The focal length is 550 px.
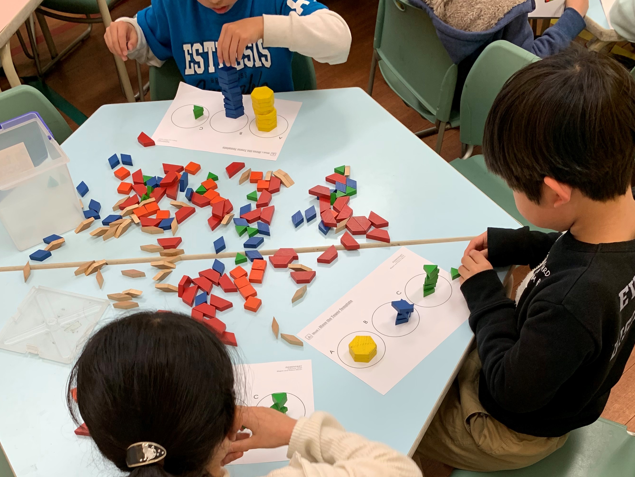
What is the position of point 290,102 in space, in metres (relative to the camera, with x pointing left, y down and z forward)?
(0.08, -0.41, 1.68)

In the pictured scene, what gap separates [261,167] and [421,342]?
0.67m

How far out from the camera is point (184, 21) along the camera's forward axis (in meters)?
1.76

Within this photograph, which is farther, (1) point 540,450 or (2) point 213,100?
(2) point 213,100

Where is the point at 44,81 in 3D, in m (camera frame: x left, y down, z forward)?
(1.64, -0.94, 3.33)

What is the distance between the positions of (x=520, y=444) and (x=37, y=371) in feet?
3.22

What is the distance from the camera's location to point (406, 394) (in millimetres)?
1008

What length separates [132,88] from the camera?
3.23 m

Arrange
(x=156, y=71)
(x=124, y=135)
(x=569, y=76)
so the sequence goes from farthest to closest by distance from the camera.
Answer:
1. (x=156, y=71)
2. (x=124, y=135)
3. (x=569, y=76)

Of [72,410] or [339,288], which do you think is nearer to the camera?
[72,410]

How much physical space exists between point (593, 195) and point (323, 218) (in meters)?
0.60

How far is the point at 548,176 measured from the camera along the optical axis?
36.0 inches

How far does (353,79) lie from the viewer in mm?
3218

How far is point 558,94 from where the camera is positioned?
0.86 metres

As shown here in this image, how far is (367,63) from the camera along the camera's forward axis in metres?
3.31

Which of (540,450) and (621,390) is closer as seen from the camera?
(540,450)

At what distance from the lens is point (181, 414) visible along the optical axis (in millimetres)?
720

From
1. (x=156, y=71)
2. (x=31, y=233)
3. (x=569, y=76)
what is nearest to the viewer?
(x=569, y=76)

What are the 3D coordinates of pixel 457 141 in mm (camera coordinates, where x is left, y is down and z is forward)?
(-711, -490, 2811)

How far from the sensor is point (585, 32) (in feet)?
10.4

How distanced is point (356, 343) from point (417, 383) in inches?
5.3

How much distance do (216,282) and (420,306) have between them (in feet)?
1.46

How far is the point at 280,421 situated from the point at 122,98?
8.88ft
